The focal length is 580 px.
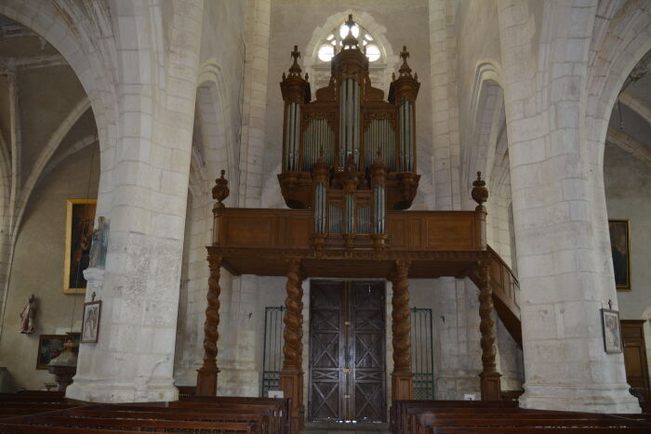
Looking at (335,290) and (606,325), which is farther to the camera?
(335,290)

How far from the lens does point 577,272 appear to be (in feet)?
25.1

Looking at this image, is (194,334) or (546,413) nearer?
(546,413)

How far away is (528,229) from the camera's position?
824cm

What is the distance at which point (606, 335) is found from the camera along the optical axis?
7.45 metres

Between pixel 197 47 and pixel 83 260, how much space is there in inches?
349

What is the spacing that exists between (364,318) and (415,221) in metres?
3.64

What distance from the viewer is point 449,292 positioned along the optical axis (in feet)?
42.6

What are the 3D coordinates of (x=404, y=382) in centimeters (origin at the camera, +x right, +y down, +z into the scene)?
(138, 292, 1018)

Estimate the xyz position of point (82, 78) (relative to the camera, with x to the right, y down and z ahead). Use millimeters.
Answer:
(-3835, -2185, 9109)

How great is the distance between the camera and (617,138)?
50.0ft

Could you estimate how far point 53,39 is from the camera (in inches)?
367

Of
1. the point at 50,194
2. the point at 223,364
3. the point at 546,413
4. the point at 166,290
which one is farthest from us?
the point at 50,194

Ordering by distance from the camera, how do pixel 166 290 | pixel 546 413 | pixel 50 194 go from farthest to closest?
pixel 50 194
pixel 166 290
pixel 546 413

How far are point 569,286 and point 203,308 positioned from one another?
8302 mm

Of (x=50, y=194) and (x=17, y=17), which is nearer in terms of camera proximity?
(x=17, y=17)

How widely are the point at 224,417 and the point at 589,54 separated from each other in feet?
23.7

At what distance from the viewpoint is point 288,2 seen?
15461mm

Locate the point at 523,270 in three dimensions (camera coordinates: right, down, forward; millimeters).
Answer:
(2809, 767, 8211)

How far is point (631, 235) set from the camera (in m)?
15.4

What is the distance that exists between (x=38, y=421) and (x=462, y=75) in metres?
11.3

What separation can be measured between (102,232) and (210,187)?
521 cm

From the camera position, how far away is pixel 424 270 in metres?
12.0
